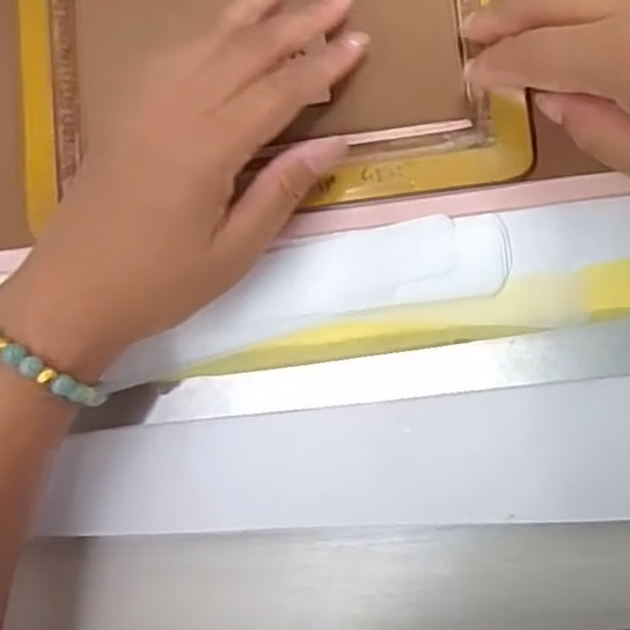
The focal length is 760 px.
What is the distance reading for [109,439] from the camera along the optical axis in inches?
13.99

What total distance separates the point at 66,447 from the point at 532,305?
0.207 meters

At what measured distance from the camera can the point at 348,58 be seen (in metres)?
0.304

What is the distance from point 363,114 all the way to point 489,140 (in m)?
0.055

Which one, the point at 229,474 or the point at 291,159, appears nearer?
the point at 291,159

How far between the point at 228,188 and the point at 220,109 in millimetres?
30

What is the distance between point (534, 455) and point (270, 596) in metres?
0.136

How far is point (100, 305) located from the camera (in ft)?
0.968

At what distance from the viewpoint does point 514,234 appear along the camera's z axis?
30.6 centimetres

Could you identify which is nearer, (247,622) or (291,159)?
(291,159)

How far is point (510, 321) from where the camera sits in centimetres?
31.0

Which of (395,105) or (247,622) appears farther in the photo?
(247,622)

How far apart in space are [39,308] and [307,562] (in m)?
0.155

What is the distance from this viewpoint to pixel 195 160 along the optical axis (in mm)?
288

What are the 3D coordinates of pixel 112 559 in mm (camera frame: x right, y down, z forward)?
(-88, 111, 380)

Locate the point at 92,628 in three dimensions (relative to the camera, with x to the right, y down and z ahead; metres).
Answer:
(-0.097, 0.142, 0.382)

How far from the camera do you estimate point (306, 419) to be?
336 millimetres

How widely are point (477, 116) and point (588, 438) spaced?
142 millimetres

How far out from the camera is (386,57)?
1.055 ft

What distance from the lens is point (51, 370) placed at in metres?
0.301

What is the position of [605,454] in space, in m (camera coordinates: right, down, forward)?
(0.118, 0.056, 0.295)
